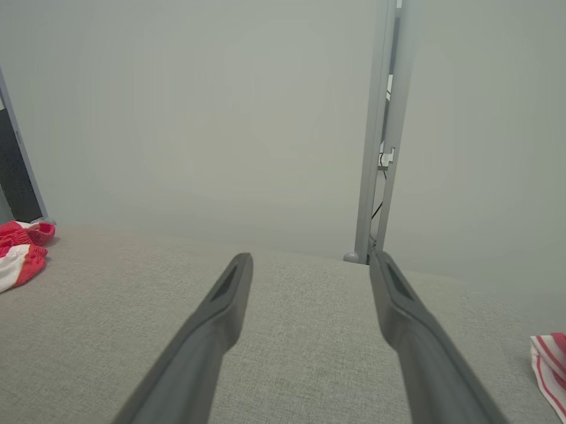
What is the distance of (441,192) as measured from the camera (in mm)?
609

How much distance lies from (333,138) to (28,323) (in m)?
0.57

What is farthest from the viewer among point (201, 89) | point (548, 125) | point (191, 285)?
point (201, 89)

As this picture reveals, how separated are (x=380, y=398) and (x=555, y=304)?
0.30 m

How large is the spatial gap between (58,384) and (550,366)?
39.8cm

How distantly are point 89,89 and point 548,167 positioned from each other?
1.06 meters

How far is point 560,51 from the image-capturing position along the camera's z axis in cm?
47.0

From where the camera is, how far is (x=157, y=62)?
713 millimetres

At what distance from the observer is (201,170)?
2.518 feet

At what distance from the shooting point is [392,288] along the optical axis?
82 mm

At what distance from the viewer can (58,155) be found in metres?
0.89

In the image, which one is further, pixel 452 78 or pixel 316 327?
pixel 452 78

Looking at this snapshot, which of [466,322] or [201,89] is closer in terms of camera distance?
[466,322]

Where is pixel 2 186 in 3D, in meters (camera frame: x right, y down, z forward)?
(-1.288, -0.113, 1.415)

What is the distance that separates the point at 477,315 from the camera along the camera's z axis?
0.979 feet

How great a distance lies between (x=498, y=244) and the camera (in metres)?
0.60

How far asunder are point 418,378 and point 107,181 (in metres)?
0.97

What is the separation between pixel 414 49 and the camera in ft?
1.82

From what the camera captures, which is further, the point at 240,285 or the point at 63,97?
the point at 63,97

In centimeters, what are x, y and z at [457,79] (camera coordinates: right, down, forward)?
(32.9, -25.3, 54.1)

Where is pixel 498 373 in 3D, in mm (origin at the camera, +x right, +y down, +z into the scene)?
(184, 138, 221)

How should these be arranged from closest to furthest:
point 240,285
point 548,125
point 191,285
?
1. point 240,285
2. point 191,285
3. point 548,125

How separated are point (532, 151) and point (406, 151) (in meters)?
0.23
